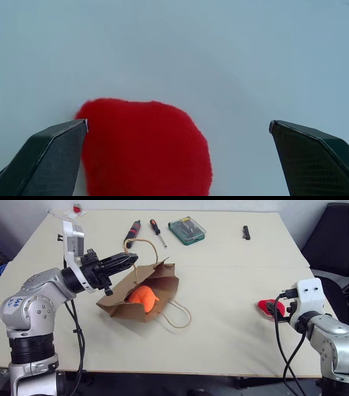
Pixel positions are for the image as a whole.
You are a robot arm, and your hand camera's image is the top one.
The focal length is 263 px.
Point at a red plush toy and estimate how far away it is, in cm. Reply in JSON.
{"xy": [145, 167], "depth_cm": 11.2}
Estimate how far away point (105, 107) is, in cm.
12.6
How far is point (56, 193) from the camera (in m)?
0.072
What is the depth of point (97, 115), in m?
0.123
